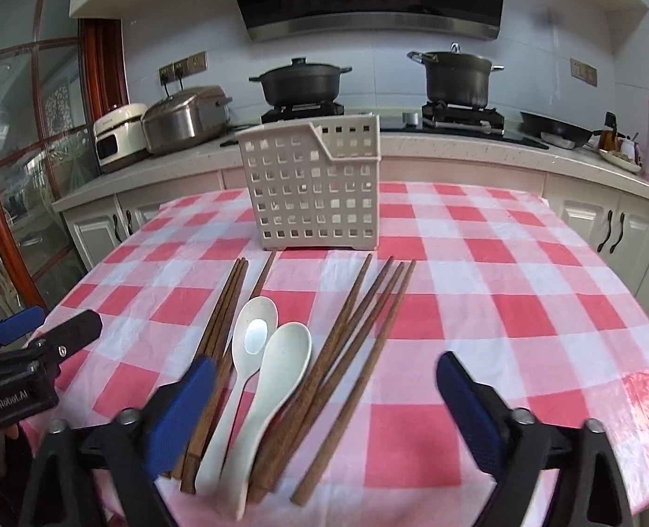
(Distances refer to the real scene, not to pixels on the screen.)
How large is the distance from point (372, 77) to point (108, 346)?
1.125m

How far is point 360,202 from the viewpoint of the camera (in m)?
0.297

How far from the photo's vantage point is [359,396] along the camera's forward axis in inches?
6.78

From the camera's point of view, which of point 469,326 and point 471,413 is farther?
point 469,326

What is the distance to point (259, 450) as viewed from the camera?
13.5 cm

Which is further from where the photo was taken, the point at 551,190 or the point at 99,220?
the point at 99,220

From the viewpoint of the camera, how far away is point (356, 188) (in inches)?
11.40

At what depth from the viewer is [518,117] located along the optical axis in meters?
0.872

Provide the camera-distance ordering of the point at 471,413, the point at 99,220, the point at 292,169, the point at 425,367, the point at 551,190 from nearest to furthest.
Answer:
1. the point at 471,413
2. the point at 425,367
3. the point at 292,169
4. the point at 551,190
5. the point at 99,220

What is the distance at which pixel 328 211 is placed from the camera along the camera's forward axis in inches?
12.20

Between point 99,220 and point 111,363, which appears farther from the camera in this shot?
point 99,220

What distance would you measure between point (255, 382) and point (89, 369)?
18.4 centimetres

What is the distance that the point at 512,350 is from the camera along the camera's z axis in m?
0.185

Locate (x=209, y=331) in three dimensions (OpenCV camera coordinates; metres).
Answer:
(-0.101, 0.059, 0.234)

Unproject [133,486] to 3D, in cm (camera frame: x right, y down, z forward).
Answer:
(-4.4, 4.9, 3.9)

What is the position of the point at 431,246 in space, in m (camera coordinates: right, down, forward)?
(0.128, -0.022, 0.329)

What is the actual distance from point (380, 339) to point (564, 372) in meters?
0.157

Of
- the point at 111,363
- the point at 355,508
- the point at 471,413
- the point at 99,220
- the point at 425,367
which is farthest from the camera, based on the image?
the point at 99,220

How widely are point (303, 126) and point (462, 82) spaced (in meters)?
0.617

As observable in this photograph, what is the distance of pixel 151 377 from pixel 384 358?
189 mm

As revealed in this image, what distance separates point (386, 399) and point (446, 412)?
0.040m

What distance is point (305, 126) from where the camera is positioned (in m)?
0.260

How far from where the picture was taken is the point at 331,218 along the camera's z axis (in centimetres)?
31.4
